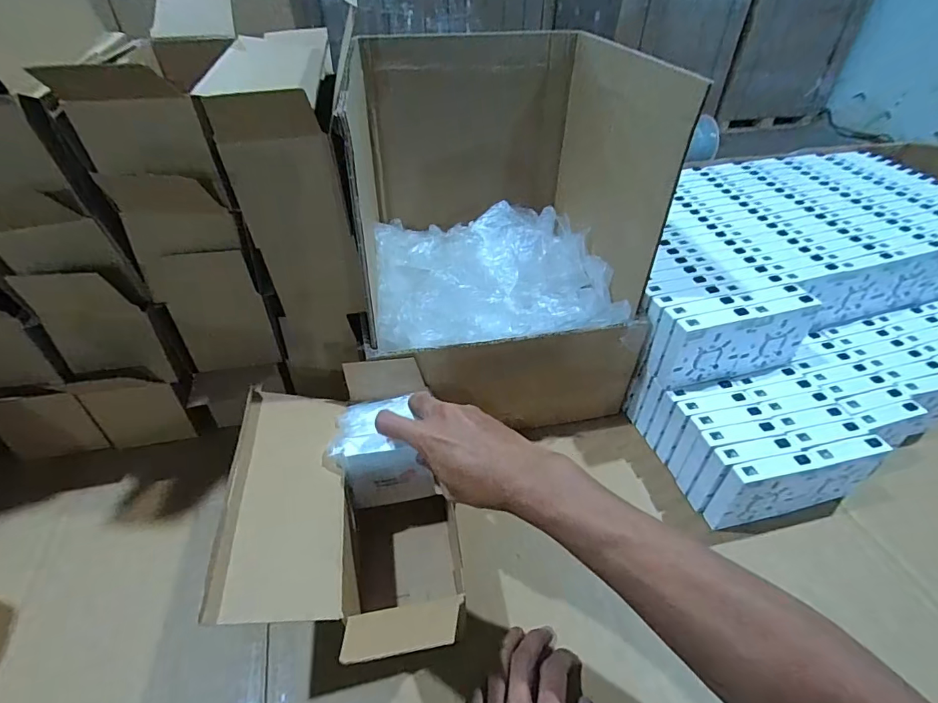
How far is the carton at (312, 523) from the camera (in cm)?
44.3
